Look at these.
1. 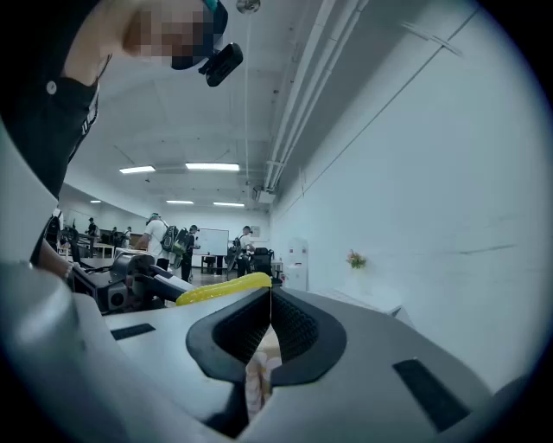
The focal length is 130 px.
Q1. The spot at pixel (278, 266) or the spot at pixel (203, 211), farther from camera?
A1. The spot at pixel (203, 211).

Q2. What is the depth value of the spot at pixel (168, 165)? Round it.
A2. Around 9 feet.

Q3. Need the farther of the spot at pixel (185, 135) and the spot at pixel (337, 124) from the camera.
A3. The spot at pixel (185, 135).

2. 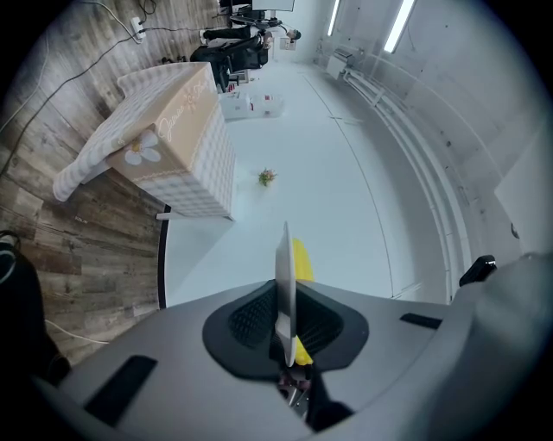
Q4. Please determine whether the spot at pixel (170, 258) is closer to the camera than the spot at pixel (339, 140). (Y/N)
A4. Y.

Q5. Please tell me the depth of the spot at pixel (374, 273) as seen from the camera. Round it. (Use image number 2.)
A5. Around 3 feet.

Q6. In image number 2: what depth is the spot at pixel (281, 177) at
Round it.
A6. Around 4 feet.

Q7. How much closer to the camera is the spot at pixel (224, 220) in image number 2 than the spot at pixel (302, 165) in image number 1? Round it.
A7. 4 feet.

